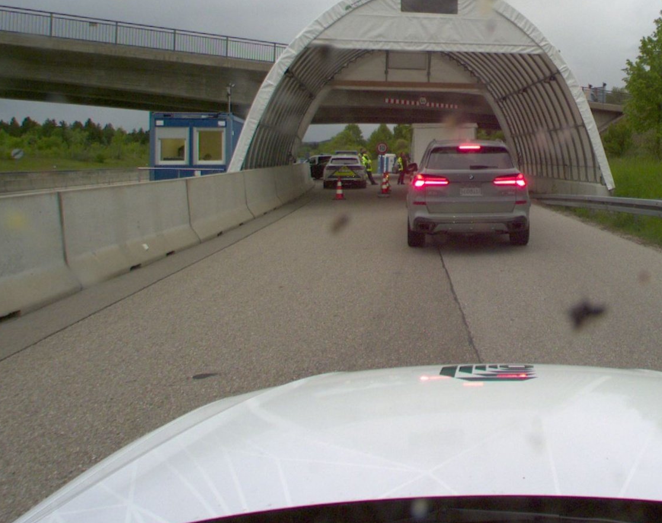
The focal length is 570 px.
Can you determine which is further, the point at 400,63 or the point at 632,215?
the point at 400,63

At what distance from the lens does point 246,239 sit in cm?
1112

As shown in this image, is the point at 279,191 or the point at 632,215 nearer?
the point at 632,215

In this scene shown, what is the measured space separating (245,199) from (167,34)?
63.1ft

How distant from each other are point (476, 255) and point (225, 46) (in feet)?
86.2

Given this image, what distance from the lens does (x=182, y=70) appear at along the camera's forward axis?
31.9 meters

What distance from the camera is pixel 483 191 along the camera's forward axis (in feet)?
27.4

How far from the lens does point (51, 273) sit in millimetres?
7414

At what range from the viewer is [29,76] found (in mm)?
30092

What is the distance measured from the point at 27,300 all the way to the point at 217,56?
26.4 metres

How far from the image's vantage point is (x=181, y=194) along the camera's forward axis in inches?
426

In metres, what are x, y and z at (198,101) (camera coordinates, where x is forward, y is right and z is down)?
(37.81, -7.95, -9.89)

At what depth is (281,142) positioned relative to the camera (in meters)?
22.9

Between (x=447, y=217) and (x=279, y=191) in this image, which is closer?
(x=447, y=217)

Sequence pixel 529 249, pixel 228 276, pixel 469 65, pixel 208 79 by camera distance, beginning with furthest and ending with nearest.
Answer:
1. pixel 208 79
2. pixel 469 65
3. pixel 529 249
4. pixel 228 276

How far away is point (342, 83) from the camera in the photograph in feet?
82.4

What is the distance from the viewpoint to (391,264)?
8029 millimetres

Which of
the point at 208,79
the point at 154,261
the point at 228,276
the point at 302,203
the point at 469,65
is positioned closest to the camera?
the point at 228,276

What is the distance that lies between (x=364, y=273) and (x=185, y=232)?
14.2ft

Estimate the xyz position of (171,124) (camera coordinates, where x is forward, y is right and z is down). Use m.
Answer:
(19.77, -4.87, -4.41)

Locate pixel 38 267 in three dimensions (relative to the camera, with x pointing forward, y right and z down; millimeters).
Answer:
(7293, -2982, -33)

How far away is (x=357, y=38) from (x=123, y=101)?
83.4 feet

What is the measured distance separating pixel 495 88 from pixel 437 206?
17.6 metres
